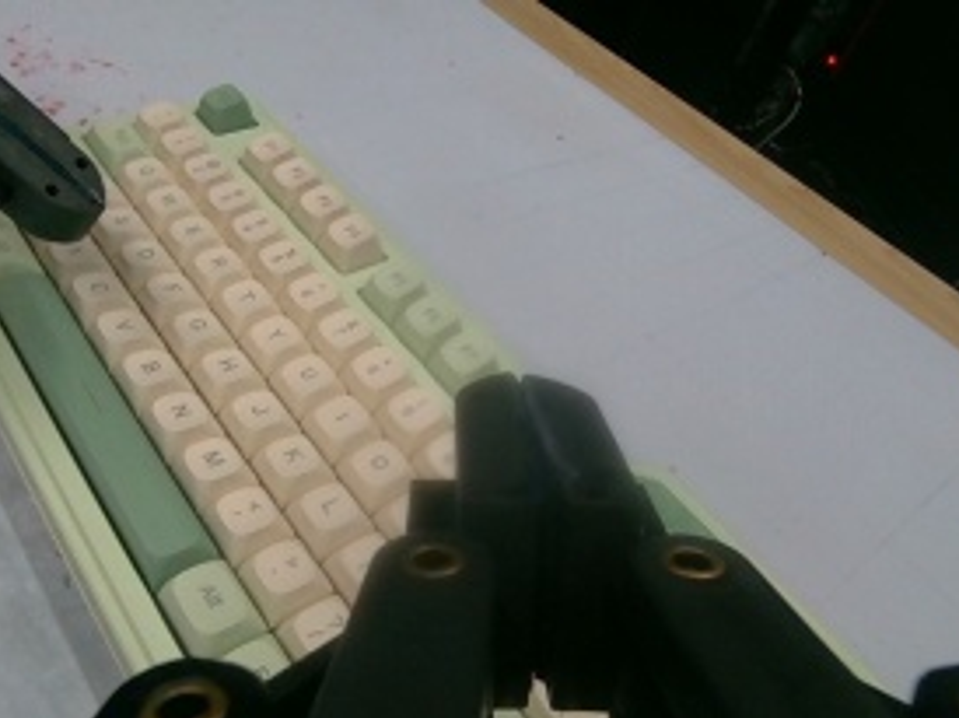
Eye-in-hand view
**Question:** Does the dark green space bar located at (155, 523) stretch wider than 3 centimeters? Return a boolean.
**Answer:** False

**Question:** I want to know how far the keyboard located at (225, 355) is from the dark green space bar located at (155, 523).
**Answer:** 5.9 centimeters

**Question:** For this photo, is the dark green space bar located at (155, 523) or the keyboard located at (225, 355) closer to the camera?
**Answer:** The dark green space bar

